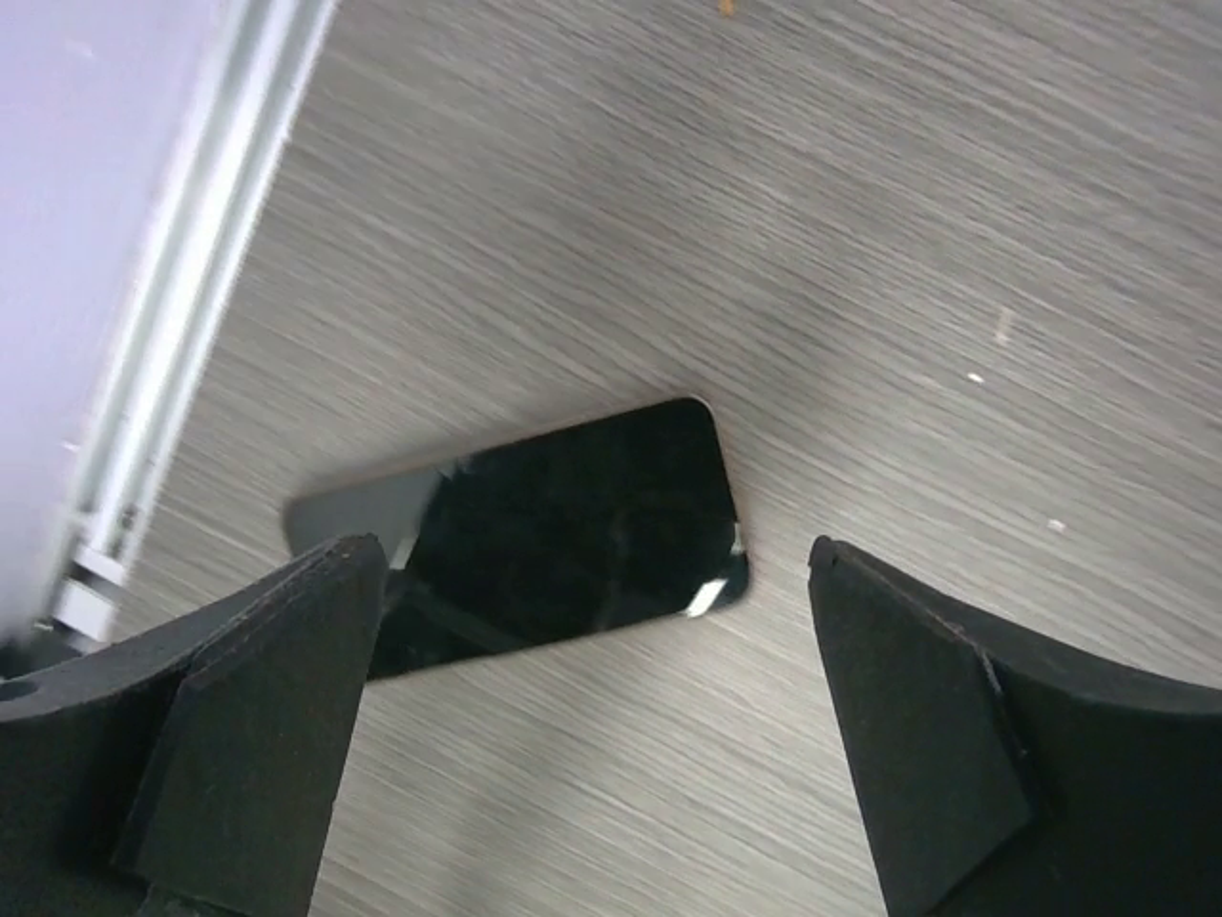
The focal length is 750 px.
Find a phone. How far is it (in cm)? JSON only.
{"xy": [592, 526], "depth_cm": 25.8}
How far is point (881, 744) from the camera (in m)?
0.112
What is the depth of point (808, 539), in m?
0.255
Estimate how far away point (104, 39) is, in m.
0.240
